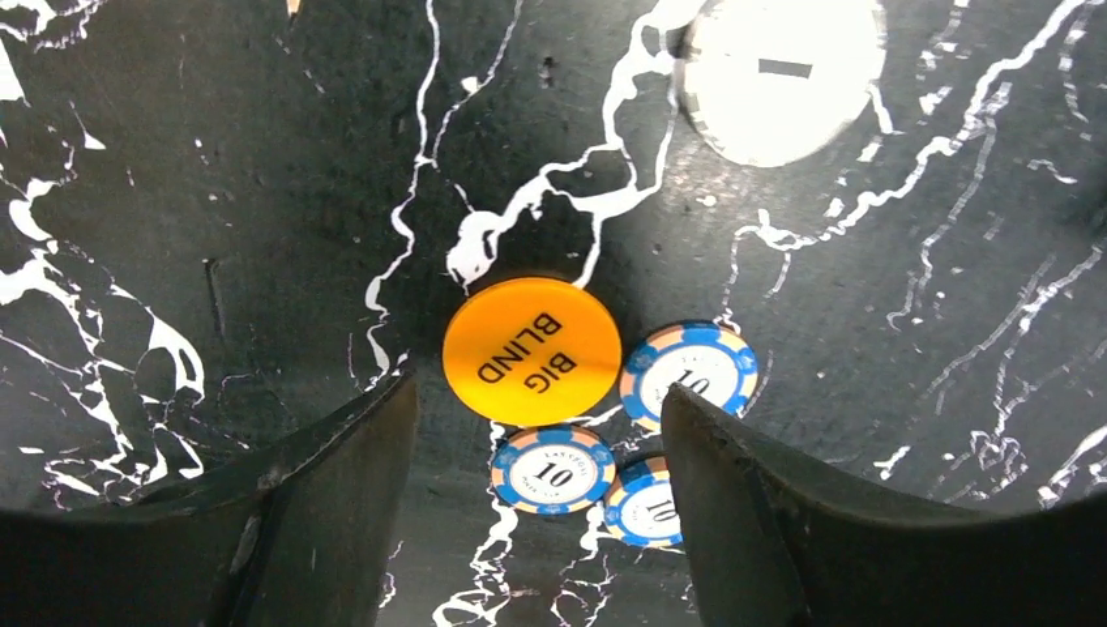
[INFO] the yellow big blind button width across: 0.048 m
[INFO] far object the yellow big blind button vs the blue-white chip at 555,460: the blue-white chip
